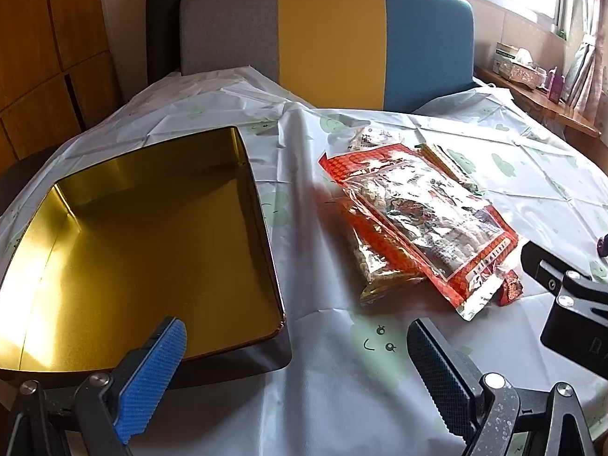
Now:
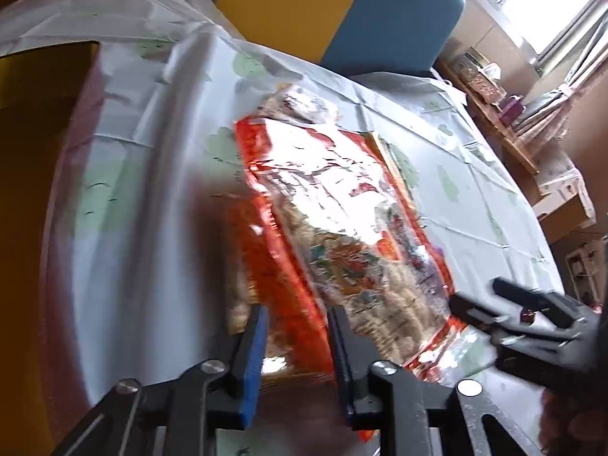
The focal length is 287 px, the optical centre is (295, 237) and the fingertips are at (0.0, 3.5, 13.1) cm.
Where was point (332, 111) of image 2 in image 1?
[396, 136]
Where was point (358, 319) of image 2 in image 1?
[427, 237]
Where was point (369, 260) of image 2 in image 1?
[423, 205]
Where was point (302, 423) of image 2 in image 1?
[409, 309]
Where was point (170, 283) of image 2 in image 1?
[322, 243]
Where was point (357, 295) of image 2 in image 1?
[422, 225]
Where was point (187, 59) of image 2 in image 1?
[290, 129]
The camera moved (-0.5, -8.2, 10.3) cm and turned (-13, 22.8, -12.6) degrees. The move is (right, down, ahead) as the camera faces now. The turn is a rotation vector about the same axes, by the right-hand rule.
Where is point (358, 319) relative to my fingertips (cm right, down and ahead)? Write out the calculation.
In image 1: (427, 237)
Lens distortion: small
With the camera's turn undone = (427, 237) rotated by (13, -22.8, 12.6) degrees = (310, 188)
Shift in y = 188 - 319 = -131 px
Pixels from centre = 188 - 237 = -49 px
Depth = (focal length * move down - pixels from centre * move ahead) / shift = (287 * (-8.2) - (-49) * 10.3) / (-131) = (-2353.4 - (-504.7)) / (-131) = -1848.7 / (-131) = 14.1 cm
Right of the camera ~ 3.3 cm
Down from the camera ~ 4.2 cm
Offset = (right, down, depth) - fingertips = (3.3, 4.2, 14.1) - (0.0, 3.5, 13.1) = (3.3, 0.7, 1.0) cm
Between the fingers? maybe
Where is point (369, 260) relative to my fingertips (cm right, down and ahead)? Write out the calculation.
In image 1: (423, 205)
Lens distortion: small
With the camera's turn undone = (423, 205) rotated by (13, -22.8, 12.6) degrees = (315, 158)
Shift in y = 158 - 260 = -102 px
Pixels from centre = 158 - 237 = -79 px
Depth = (focal length * move down - pixels from centre * move ahead) / shift = (287 * (-8.2) - (-79) * 10.3) / (-102) = (-2353.4 - (-813.7)) / (-102) = -1539.7 / (-102) = 15.1 cm
Right of the camera = (x - centre x) * depth / focal length = (369 - 295) * 15.1 / 287 = 3.9 cm
Down from the camera = (y - centre y) * depth / focal length = (260 - 237) * 15.1 / 287 = 1.2 cm
Offset = (right, down, depth) - fingertips = (3.9, 1.2, 15.1) - (0.0, 3.5, 13.1) = (3.9, -2.3, 2.0) cm
Between the fingers? no
